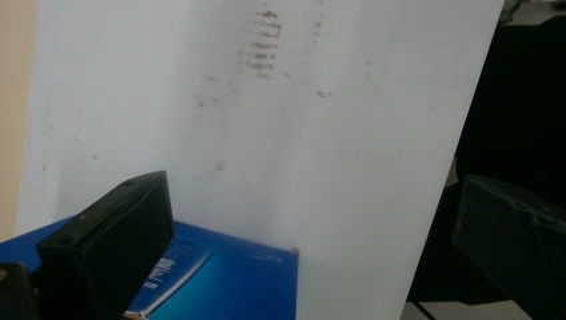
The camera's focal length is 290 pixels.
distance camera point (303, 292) Depth: 35.7 cm.
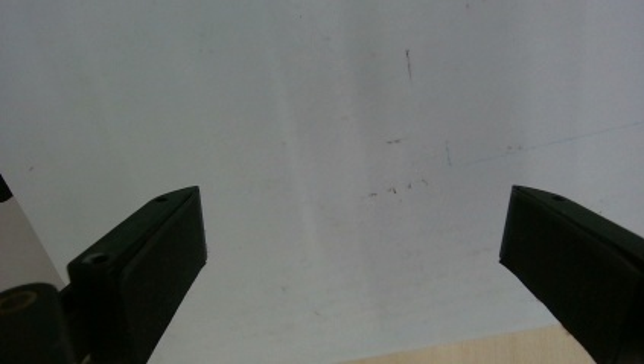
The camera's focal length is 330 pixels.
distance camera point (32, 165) Depth: 18.7 cm.
